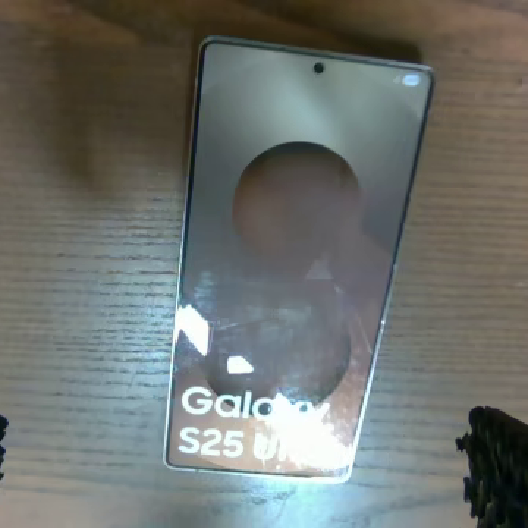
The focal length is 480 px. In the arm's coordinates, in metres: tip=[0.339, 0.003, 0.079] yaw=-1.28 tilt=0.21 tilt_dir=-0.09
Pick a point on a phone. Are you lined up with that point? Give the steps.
Phone: pixel (310, 116)
Going straight down, the gripper lands at: (223, 299)
Offset right in the picture ≈ 0.028 m
Offset up in the picture ≈ 0.064 m
Picture right, in the arm's axes = (cos(yaw), sin(yaw)) = (cos(-1.28), sin(-1.28)) = (0.287, -0.958)
Picture up, in the arm's axes = (-sin(yaw), cos(yaw)) = (0.958, 0.287)
Move = offset right * picture right + offset up * picture up = 0.028 * (0.287, -0.958) + 0.064 * (0.958, 0.287) = (0.069, -0.008) m
Target = tip + move = (0.339, 0.003) + (0.069, -0.008) = (0.408, -0.005) m
Distance to move = sqrt(0.069^2 + (-0.008)^2) = 0.069 m
Lined up (within 0.02 m)? 0.069 >= 0.02, so no
